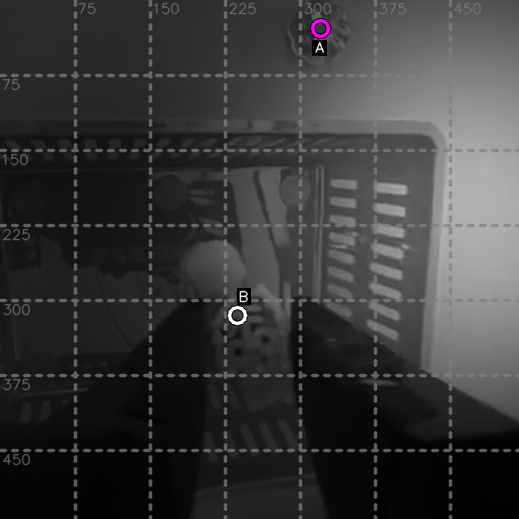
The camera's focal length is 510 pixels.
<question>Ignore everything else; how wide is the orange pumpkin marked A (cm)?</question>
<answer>~2.4 centimeters</answer>
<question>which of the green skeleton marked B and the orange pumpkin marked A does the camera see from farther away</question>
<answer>the orange pumpkin</answer>
